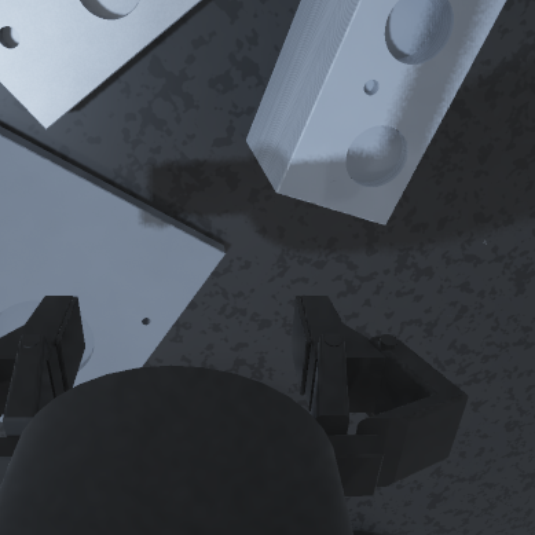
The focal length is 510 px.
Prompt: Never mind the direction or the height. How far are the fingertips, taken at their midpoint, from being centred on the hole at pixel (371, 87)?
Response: Approximately 3.7 inches.

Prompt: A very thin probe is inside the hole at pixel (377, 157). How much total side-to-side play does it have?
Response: Approximately 0.9 inches.

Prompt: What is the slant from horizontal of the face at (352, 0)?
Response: Approximately 89 deg.

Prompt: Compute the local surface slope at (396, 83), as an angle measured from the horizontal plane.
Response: Approximately 0 deg.

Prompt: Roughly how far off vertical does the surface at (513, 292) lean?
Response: Approximately 90 deg.

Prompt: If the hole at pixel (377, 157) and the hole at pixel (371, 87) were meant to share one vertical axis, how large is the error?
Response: Approximately 1.0 inches.

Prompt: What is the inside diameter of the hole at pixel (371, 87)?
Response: Approximately 0.2 inches.

